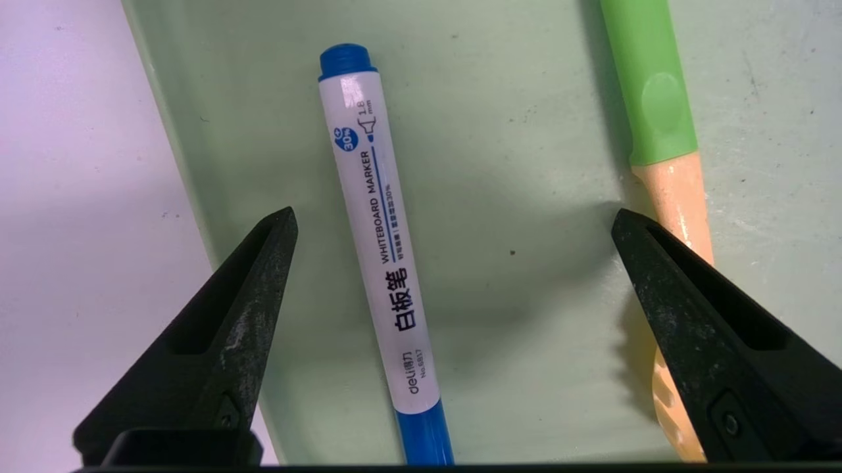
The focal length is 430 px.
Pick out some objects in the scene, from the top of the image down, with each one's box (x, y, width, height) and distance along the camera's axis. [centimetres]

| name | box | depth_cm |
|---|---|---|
| pale green tray | [125, 0, 662, 464] | 11.8 |
| green orange utensil | [602, 0, 111, 461] | 10.7 |
| blue white whiteboard marker | [319, 44, 134, 421] | 10.5 |

